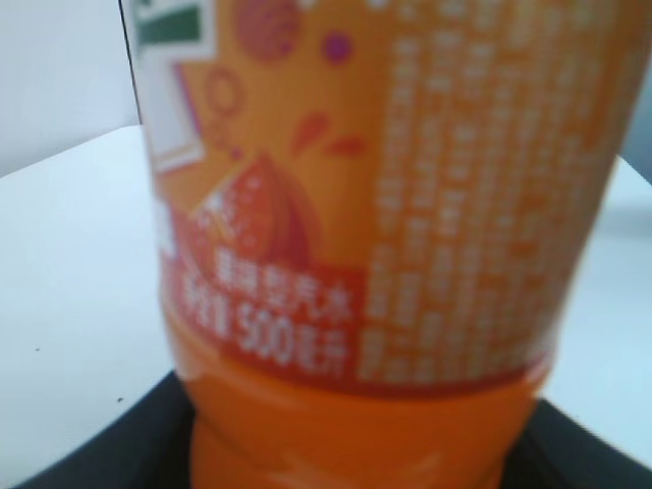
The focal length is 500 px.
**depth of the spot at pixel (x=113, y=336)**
approximately 18.7 centimeters

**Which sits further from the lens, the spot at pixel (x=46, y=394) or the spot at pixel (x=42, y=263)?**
the spot at pixel (x=42, y=263)

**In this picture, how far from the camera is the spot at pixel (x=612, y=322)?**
approximately 19.2 centimeters

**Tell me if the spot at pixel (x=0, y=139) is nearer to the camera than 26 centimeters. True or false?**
false

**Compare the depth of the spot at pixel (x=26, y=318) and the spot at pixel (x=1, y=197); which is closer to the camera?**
the spot at pixel (x=26, y=318)

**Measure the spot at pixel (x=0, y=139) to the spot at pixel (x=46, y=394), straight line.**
approximately 32.9 centimeters

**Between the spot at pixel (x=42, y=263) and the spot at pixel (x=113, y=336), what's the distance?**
approximately 7.7 centimeters

